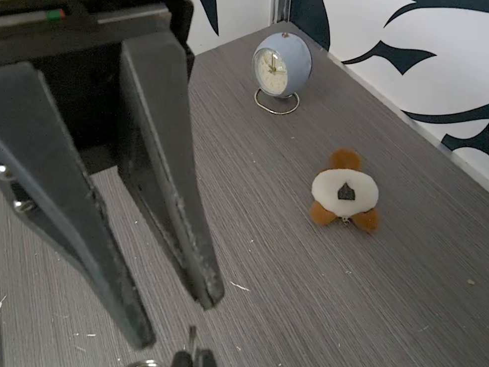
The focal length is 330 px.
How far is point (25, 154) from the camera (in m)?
0.092
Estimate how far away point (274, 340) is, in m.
0.349
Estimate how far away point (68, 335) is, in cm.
37.8
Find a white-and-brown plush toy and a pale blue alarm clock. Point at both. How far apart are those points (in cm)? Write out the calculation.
White-and-brown plush toy: at (343, 187), depth ≈ 40.6 cm
Pale blue alarm clock: at (283, 56), depth ≈ 48.5 cm
Difference across the image ≈ 18.3 cm
Depth difference = 48.5 − 40.6 = 7.9 cm
Total distance = √(difference across the image² + depth difference²) = √(18.3² + 7.9²) = 19.9 cm
